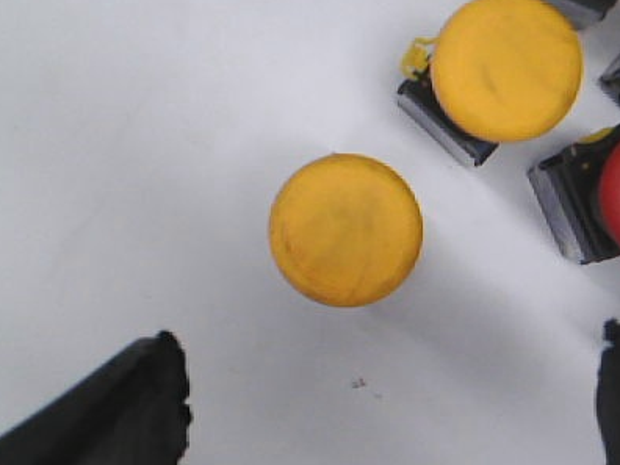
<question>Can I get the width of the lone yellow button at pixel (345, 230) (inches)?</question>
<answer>1.5 inches</answer>
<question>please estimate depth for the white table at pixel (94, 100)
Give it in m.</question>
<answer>0.257 meters</answer>
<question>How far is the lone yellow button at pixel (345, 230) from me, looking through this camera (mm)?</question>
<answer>193 millimeters</answer>
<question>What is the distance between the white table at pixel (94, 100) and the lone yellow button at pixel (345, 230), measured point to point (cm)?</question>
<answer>11.6 centimeters</answer>
